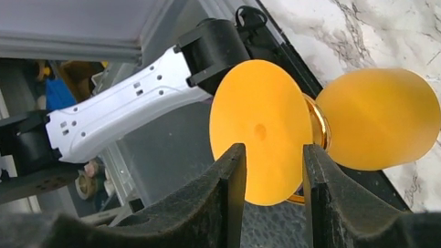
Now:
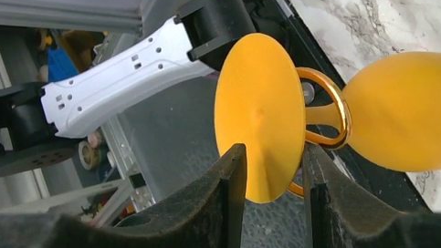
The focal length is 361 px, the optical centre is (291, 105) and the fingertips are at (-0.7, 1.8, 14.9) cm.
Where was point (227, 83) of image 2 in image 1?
[223, 104]
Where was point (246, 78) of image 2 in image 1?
[242, 100]
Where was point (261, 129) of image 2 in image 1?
[255, 143]
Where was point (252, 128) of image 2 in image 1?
[249, 141]
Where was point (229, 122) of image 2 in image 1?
[225, 139]
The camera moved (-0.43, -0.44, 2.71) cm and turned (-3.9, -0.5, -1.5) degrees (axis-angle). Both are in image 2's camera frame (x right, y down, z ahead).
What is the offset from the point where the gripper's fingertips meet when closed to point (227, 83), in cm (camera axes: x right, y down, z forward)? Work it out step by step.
In image 1: (223, 104)
Lens distortion: small
With the camera's turn undone = (223, 104) rotated by (3.9, 0.5, 1.5) degrees = (226, 78)
Shift in y = 78 - 83 = -5 px, too small to triangulate
Depth ≈ 17.7 cm
Right of the camera = (x - centre x) × depth / focal length = (227 - 291) × 17.7 / 361 = -3.1 cm
Down from the camera = (y - centre y) × depth / focal length = (83 - 105) × 17.7 / 361 = -1.1 cm
From the fingertips = (right, down, depth) - fingertips = (-3.1, -1.1, 17.7) - (-0.7, 1.8, 14.9) = (-2.4, -2.9, 2.8) cm
Between the fingers? no
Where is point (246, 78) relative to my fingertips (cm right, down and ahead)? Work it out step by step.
In image 1: (242, 100)
Lens distortion: small
With the camera's turn undone = (242, 100) rotated by (3.9, 0.5, 1.5) degrees = (246, 74)
Shift in y = 74 - 78 = -4 px, too small to triangulate
Depth ≈ 16.6 cm
Right of the camera = (x - centre x) × depth / focal length = (246 - 291) × 16.6 / 361 = -2.1 cm
Down from the camera = (y - centre y) × depth / focal length = (78 - 105) × 16.6 / 361 = -1.2 cm
From the fingertips = (right, down, depth) - fingertips = (-2.1, -1.2, 16.6) - (-0.7, 1.8, 14.9) = (-1.4, -3.0, 1.7) cm
Between the fingers? no
